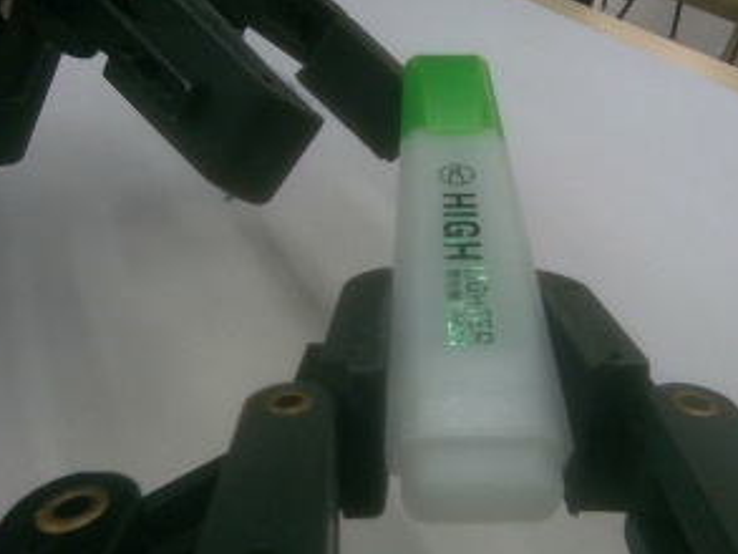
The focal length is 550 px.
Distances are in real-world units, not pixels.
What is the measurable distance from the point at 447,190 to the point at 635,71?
1.190ft

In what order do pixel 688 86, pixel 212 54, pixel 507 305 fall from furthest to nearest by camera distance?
pixel 688 86, pixel 212 54, pixel 507 305

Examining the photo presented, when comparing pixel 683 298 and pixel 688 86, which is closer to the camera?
pixel 683 298

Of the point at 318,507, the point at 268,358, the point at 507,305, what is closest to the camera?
the point at 318,507

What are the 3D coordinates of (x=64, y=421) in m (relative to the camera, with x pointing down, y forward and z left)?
(0.047, 0.184, 0.098)

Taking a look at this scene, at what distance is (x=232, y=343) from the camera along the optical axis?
20.6 centimetres

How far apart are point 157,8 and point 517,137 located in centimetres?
24.6

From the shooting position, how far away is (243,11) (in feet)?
0.54

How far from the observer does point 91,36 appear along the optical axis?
4.23 inches

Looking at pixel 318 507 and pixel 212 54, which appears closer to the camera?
pixel 318 507

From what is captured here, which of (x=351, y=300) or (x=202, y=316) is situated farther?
(x=202, y=316)

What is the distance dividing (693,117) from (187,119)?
334mm

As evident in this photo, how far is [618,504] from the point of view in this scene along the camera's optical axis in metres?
0.07

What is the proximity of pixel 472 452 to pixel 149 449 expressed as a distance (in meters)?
0.14

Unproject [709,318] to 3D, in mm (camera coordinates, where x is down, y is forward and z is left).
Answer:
(17, 209, -136)

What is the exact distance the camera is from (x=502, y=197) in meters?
0.09

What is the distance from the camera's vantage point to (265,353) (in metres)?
0.20

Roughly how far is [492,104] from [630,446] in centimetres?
7.4

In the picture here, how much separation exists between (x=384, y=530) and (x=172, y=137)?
0.12m

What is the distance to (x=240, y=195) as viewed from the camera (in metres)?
0.11

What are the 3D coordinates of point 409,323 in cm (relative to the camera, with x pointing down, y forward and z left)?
(0.6, 7.5, -0.6)

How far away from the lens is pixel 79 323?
215mm

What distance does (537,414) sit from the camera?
0.214 feet
